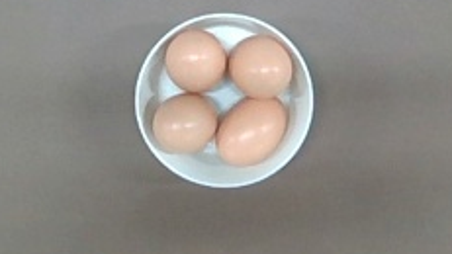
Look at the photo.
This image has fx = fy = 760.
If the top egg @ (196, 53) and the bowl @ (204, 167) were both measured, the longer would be the bowl.
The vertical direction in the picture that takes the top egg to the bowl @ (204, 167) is down.
